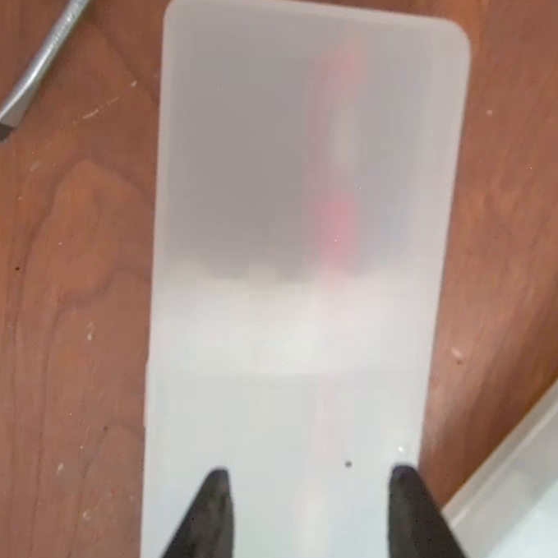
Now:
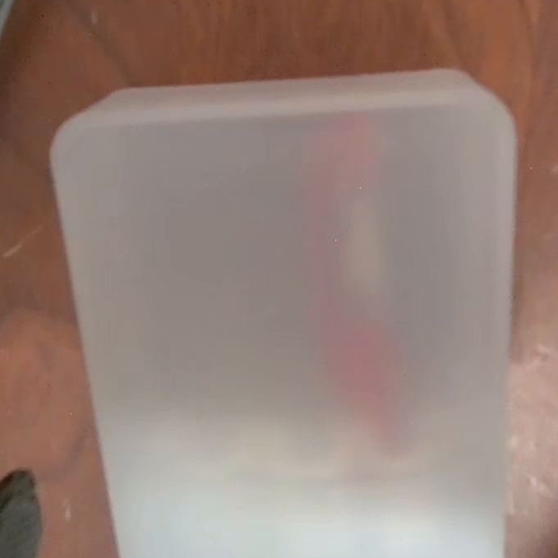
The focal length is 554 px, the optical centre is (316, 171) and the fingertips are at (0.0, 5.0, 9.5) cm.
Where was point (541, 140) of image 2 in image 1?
[481, 89]
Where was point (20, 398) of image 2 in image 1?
[71, 233]
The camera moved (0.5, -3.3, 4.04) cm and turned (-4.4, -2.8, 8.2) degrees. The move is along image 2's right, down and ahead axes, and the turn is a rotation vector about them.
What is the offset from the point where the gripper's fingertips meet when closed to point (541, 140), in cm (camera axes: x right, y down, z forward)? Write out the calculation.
Same point in image 1: (481, 89)
Lens distortion: small
With the camera's turn undone = (481, 89) rotated by (4.4, 2.8, -8.2) degrees = (497, 18)
Shift in y = 18 - 140 = -122 px
Pixels from centre = 18 - 171 = -153 px
Depth = (focal length · move down - pixels from centre · move ahead) / shift = (554 · (-3.3) - (-153) · 4.04) / (-122) = (-1828.2 - (-618.12)) / (-122) = -1210.08 / (-122) = 9.9 cm
Right of the camera = (x - centre x) · depth / focal length = (541 - 316) · 9.9 / 554 = 4.0 cm
Down from the camera = (y - centre y) · depth / focal length = (140 - 171) · 9.9 / 554 = -0.6 cm
Offset = (right, down, depth) - fingertips = (4.0, -0.6, 9.9) - (0.0, 5.0, 9.5) = (4.0, -5.6, 0.4) cm
Between the fingers? no
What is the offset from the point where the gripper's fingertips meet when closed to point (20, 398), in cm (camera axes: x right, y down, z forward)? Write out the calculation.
Same point in image 1: (71, 233)
Lens distortion: small
With the camera's turn undone = (71, 233) rotated by (4.4, 2.8, -8.2) degrees = (112, 221)
Shift in y = 221 - 398 = -177 px
Pixels from centre = 221 - 171 = 50 px
Depth = (focal length · move down - pixels from centre · move ahead) / shift = (554 · (-3.3) - 50 · 4.04) / (-177) = (-1828.2 - 202) / (-177) = -2030.2 / (-177) = 11.5 cm
Right of the camera ≈ -6.1 cm
Down from the camera ≈ 4.4 cm
Offset = (right, down, depth) - fingertips = (-6.1, 4.4, 11.5) - (0.0, 5.0, 9.5) = (-6.1, -0.6, 2.0) cm
Between the fingers? no
